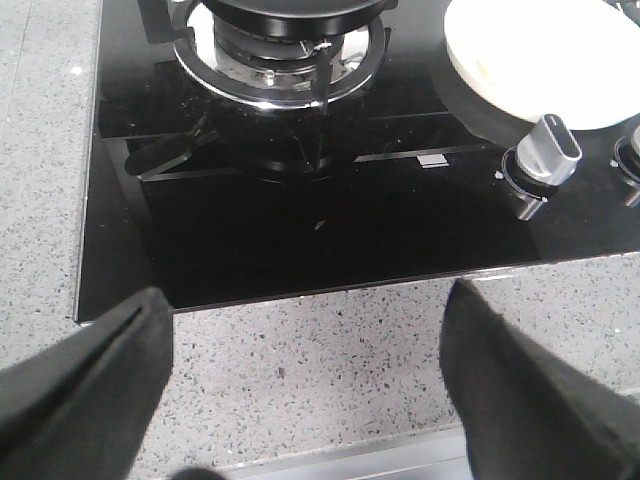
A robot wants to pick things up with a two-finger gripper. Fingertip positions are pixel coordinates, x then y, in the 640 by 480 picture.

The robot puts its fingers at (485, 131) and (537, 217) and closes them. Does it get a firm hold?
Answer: No

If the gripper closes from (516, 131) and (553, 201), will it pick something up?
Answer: Yes

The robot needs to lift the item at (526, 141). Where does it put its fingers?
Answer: [[509, 125], [564, 209]]

